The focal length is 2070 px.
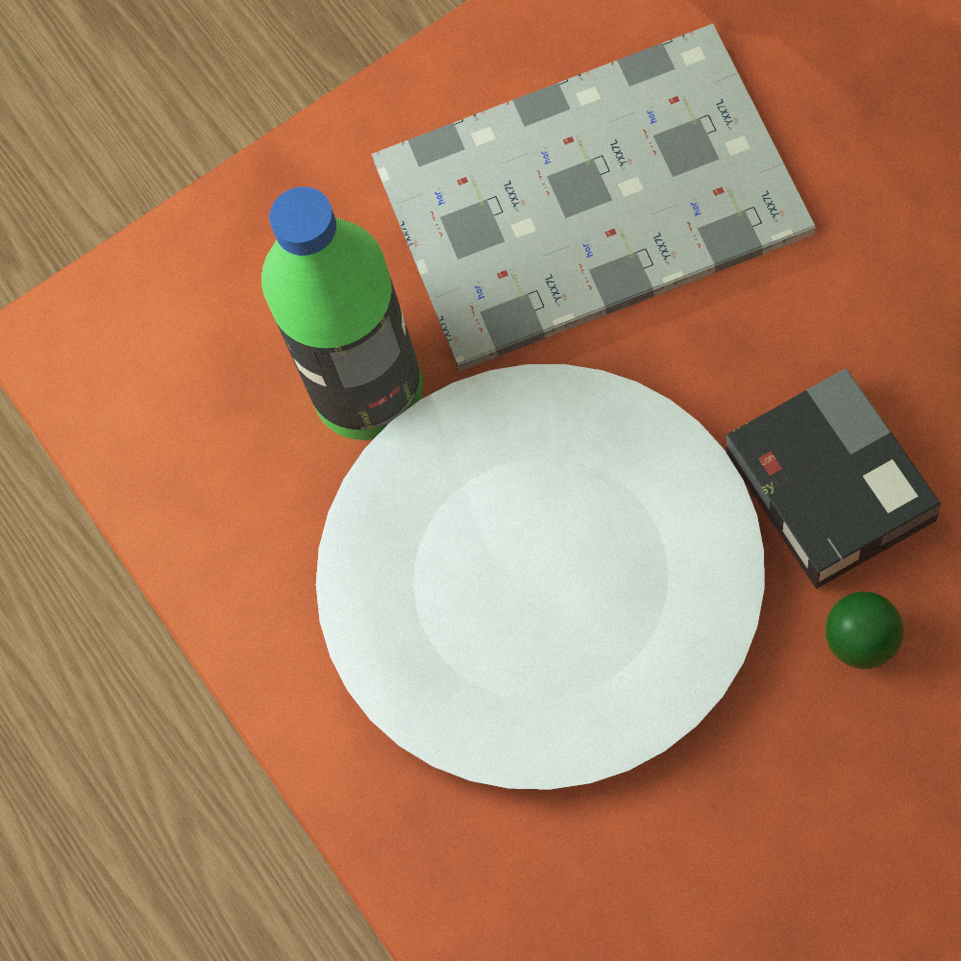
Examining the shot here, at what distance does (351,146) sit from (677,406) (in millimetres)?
262

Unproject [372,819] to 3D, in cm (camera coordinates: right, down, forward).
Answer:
(-5.6, 17.5, 107.3)

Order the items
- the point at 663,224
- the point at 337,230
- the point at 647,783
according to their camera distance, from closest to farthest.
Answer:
the point at 337,230 < the point at 647,783 < the point at 663,224

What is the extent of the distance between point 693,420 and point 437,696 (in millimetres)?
202

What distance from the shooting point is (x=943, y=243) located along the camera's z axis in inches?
45.62

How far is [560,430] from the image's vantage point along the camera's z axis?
3.714ft

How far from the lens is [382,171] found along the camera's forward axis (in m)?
1.204

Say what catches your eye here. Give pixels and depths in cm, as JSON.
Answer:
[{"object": "ball", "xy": [864, 629], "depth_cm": 104.2}, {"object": "box", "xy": [832, 478], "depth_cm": 108.5}]

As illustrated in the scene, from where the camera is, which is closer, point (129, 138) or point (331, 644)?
point (331, 644)

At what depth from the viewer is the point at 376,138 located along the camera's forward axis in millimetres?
1223

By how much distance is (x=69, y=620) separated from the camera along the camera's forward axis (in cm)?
202.8

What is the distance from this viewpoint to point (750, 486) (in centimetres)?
111.4

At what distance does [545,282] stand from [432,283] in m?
0.064

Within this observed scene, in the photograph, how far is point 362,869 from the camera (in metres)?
1.064

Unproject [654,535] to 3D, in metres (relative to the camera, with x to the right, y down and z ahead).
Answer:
(0.093, 0.030, 1.109)

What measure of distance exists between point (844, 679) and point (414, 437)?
265 mm

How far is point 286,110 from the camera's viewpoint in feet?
7.274

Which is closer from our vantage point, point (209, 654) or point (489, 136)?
point (209, 654)
